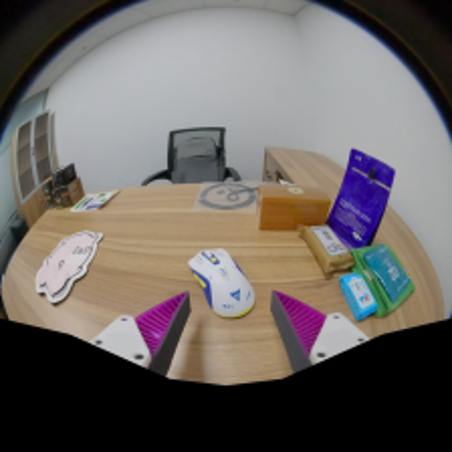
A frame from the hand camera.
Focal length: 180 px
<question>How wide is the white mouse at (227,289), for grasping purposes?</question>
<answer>5.7 cm</answer>
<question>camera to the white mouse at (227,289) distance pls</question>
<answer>Roughly 21.4 cm.</answer>
